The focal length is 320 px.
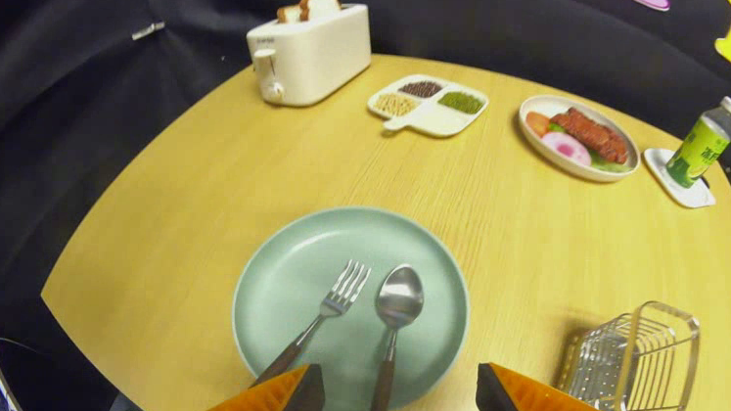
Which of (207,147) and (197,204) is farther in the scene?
(207,147)

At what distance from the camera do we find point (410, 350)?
0.226m

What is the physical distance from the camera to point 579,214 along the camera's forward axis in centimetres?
32.2

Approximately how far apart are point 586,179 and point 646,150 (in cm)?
19.6

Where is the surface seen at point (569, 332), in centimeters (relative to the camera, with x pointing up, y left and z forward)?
(-12.9, -18.5, 22.8)

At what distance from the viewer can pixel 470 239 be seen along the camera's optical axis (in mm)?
307

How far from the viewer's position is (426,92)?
0.498 meters

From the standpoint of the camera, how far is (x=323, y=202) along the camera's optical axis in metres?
0.353

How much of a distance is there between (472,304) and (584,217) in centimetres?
19.8

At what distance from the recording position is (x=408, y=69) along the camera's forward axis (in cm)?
59.8

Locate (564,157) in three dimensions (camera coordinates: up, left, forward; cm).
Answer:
(8.3, -25.6, 36.1)

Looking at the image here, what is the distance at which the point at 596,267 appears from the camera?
0.888 ft

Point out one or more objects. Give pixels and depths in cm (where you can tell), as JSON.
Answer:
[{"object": "green plate", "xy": [278, 296], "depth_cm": 26.7}, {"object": "wire cutlery holder", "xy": [636, 360]}, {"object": "desk", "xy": [514, 236], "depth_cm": 30.5}, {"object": "spoon", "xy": [388, 350], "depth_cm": 22.3}]

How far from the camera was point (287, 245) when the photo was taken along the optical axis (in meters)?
0.299

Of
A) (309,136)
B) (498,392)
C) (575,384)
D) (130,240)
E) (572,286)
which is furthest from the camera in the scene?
(309,136)

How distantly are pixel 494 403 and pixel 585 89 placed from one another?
72.4 centimetres

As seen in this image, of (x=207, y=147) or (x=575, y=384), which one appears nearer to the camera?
(x=575, y=384)

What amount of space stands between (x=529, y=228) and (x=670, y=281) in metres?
0.211
